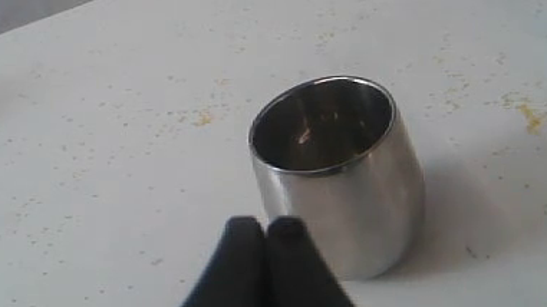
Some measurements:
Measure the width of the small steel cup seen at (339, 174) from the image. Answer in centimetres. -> Close to 7.3 cm.
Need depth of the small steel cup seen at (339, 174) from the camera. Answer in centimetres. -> I'd say 28.7 cm.
